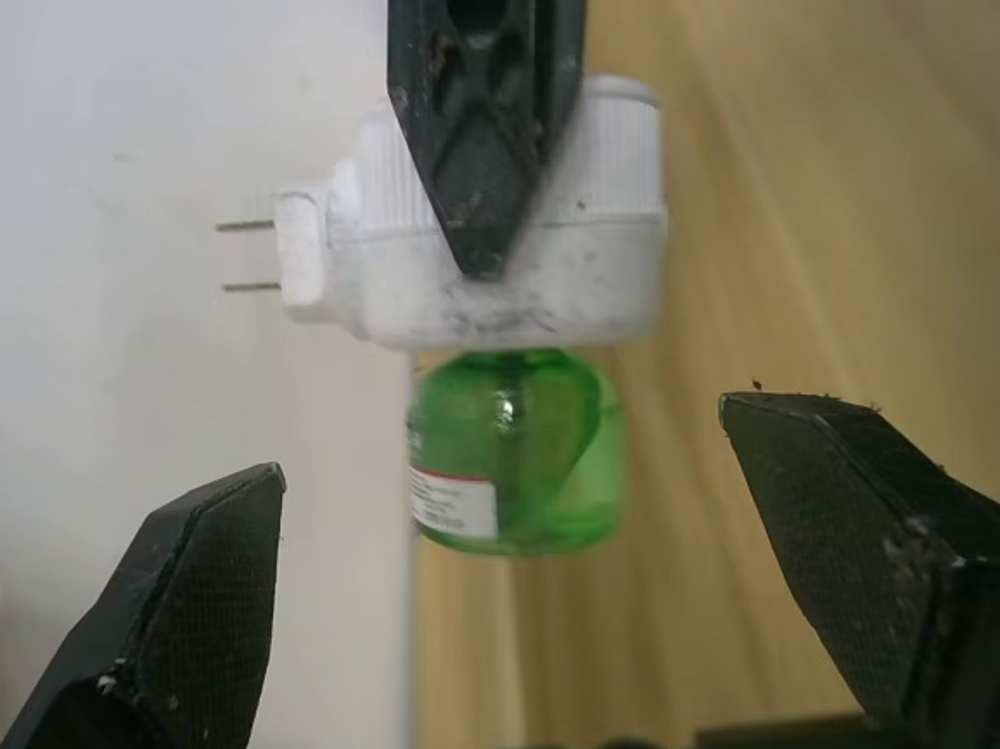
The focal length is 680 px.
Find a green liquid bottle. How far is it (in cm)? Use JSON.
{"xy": [516, 454], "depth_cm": 11.4}
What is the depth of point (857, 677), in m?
0.072
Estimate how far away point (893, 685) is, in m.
0.066
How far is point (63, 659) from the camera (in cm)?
6.1
